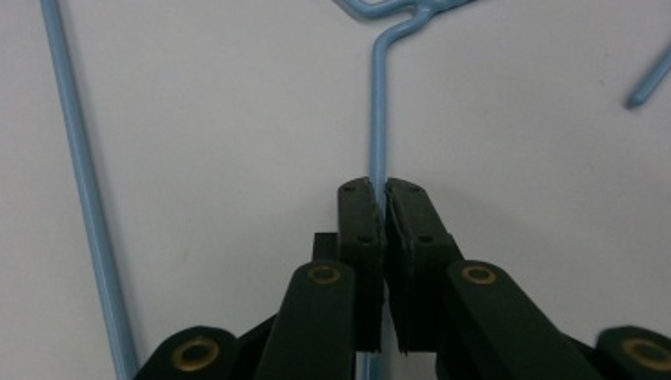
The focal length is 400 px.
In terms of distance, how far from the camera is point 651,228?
0.339ft

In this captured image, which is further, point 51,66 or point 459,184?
point 51,66

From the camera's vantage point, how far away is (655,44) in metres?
0.115

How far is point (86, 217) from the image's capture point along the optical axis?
0.391ft

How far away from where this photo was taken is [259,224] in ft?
0.375

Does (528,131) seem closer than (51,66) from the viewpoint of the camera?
Yes

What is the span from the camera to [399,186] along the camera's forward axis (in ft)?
0.304

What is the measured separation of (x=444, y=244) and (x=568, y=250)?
5.8 centimetres

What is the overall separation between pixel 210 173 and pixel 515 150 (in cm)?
9.0

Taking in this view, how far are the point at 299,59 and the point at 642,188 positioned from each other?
0.348 feet

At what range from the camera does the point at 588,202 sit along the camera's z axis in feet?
0.349

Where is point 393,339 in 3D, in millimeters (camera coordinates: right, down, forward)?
(14, 35, 94)

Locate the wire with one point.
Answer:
(375,106)

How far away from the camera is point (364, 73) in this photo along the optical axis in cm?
12.2

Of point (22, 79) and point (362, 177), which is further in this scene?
point (22, 79)

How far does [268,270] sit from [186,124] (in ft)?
0.173

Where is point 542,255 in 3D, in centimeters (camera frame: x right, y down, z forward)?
(5.6, 1.8, 10.5)

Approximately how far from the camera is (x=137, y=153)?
12.4 centimetres
